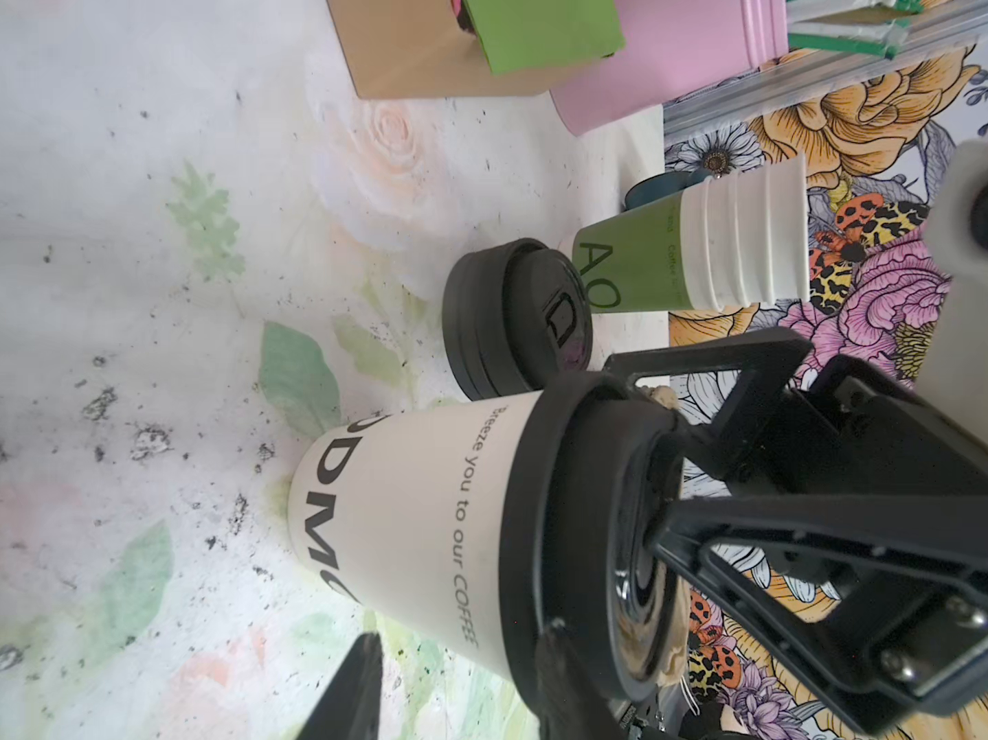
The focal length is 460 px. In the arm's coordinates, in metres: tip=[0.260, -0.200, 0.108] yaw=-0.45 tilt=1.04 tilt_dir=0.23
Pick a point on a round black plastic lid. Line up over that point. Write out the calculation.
Round black plastic lid: pixel (534, 541)
Where the gripper would land: (216, 582)
Offset right in the image ≈ 0.016 m
Offset up in the image ≈ 0.021 m
Image right, in the arm's axes = (cos(yaw), sin(yaw)) = (cos(-0.45), sin(-0.45)) = (0.900, -0.435)
Image up, in the arm's axes = (-sin(yaw), cos(yaw)) = (0.435, 0.900)
Move = offset right × image right + offset up × image up = 0.016 × (0.900, -0.435) + 0.021 × (0.435, 0.900) = (0.024, 0.012) m
Goal = tip + move = (0.260, -0.200) + (0.024, 0.012) = (0.284, -0.188) m
Distance to move = √(0.024² + 0.012²) = 0.027 m
Lined up already (within 0.02 m)? 0.027 ≥ 0.02, so no
